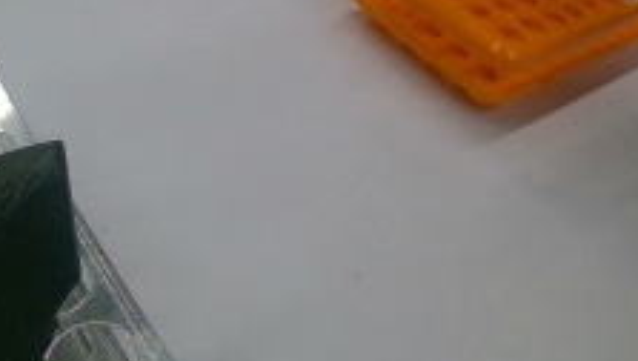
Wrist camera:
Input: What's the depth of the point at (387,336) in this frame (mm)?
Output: approximately 238 mm
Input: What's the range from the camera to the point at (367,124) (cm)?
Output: approximately 32 cm
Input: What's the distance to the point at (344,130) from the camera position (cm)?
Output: approximately 32 cm
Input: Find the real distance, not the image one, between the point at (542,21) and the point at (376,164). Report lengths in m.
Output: approximately 0.14 m
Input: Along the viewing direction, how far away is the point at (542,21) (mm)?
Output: approximately 351 mm
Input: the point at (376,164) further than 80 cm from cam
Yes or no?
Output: no
